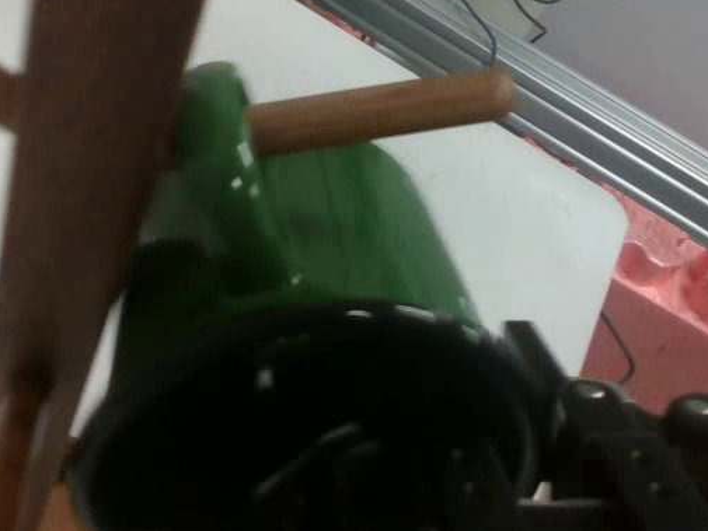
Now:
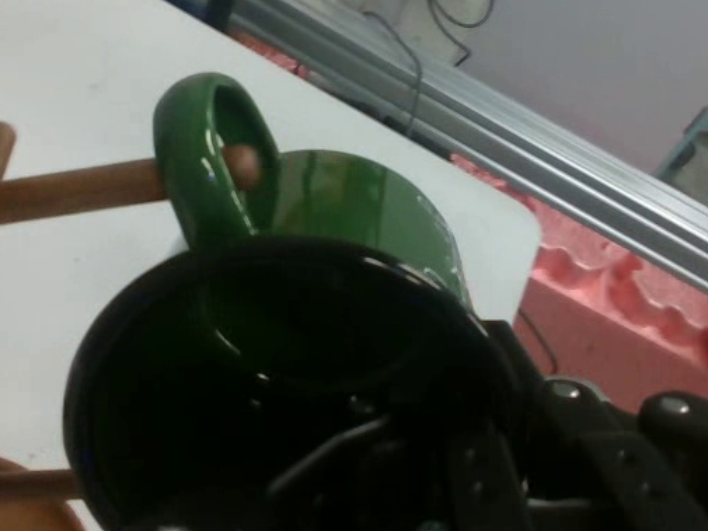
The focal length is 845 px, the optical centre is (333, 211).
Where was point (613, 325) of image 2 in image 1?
[686, 327]
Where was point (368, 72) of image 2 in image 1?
[438, 46]
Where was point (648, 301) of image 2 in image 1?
out of view
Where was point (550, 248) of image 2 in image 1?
[623, 242]
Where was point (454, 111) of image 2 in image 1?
[529, 91]
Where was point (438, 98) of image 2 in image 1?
[512, 76]
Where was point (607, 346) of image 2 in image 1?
[678, 348]
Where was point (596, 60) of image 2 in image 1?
[682, 43]
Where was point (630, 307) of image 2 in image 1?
[705, 308]
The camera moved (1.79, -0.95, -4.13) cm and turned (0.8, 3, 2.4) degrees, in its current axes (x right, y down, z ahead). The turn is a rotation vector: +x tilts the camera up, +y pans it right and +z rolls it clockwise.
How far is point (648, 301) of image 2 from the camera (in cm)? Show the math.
Same point in image 1: out of view, so can't triangulate
Depth ≈ 104.7 cm
